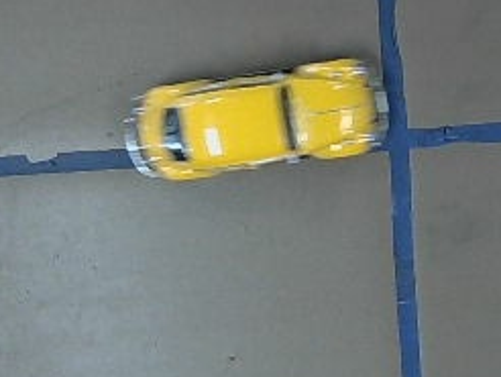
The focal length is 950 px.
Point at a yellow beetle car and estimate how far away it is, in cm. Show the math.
Location: (194, 131)
Edge pixels: (125, 140), (384, 102)
Size in the image = √((384 - 125)² + (140 - 102)²) = 262 px
Physical size ≈ 13.4 cm
Distance from the camera = focal length · physical size / size in the image = 950 · 13.4 / 262 = 48.6 cm
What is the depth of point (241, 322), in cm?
49.8
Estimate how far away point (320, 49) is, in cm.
47.9
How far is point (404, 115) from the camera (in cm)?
48.3
